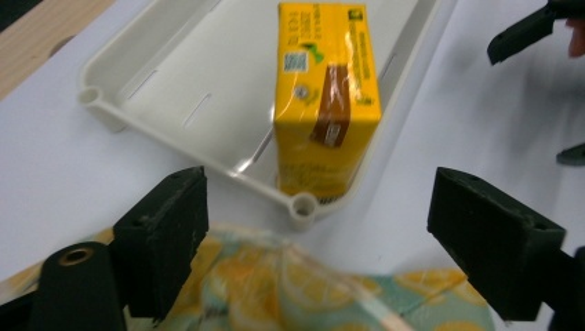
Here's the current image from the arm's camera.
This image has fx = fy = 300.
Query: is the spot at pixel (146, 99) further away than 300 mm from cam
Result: No
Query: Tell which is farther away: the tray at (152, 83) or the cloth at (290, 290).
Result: The tray, by depth.
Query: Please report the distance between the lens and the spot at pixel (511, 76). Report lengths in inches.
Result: I'd estimate 10.3 in.
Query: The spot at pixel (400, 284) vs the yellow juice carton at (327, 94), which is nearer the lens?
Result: The closer one is the yellow juice carton at (327, 94).
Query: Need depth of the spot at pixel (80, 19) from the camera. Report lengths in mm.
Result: Looks like 318 mm.
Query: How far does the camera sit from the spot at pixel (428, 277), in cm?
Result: Maybe 17.5 cm.
